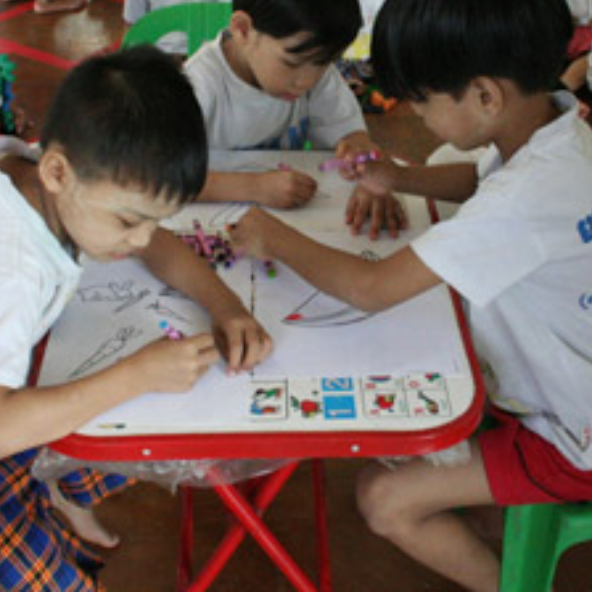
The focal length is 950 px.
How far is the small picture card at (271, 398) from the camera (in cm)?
118.4
